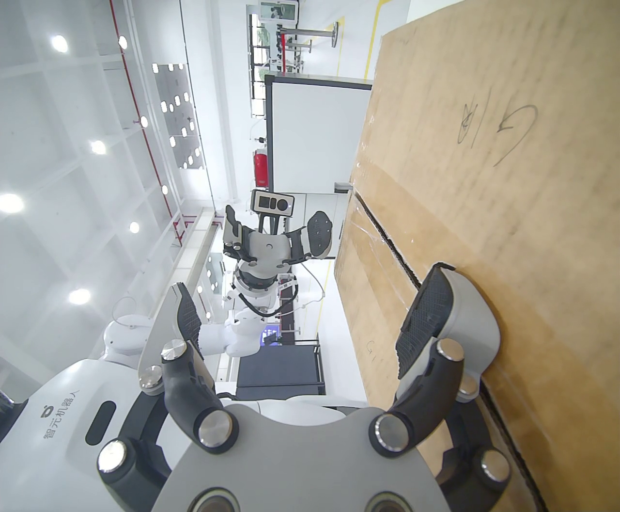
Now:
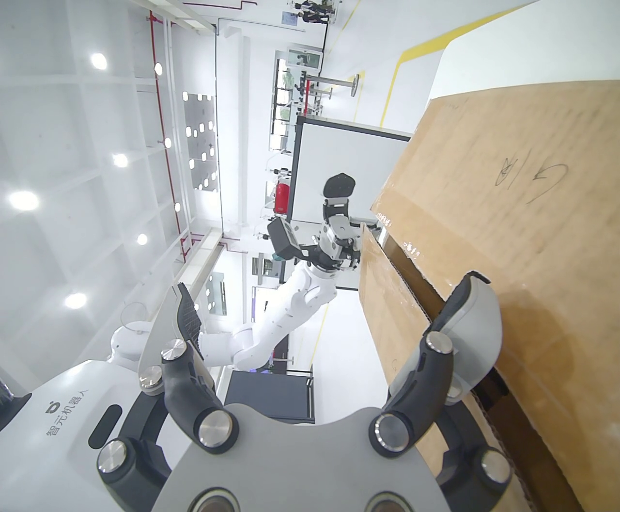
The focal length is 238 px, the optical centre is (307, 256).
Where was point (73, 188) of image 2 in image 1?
[55, 182]
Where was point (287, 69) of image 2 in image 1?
[262, 24]
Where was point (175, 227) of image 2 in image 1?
[165, 210]
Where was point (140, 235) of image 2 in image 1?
[132, 223]
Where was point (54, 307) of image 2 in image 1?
[60, 304]
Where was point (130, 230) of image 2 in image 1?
[121, 219]
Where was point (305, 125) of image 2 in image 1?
[275, 85]
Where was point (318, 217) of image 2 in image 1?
[303, 187]
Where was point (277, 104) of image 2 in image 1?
[254, 65]
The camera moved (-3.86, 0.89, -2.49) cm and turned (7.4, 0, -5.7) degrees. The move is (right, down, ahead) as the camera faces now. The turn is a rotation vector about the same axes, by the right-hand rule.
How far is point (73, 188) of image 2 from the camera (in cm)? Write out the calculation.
Match in image 1: (55, 182)
Lens distortion: too large to triangulate
Depth ≈ 336.7 cm
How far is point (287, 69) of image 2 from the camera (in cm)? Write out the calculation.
Match in image 1: (262, 24)
Lens distortion: too large to triangulate
Depth ≈ 461.0 cm
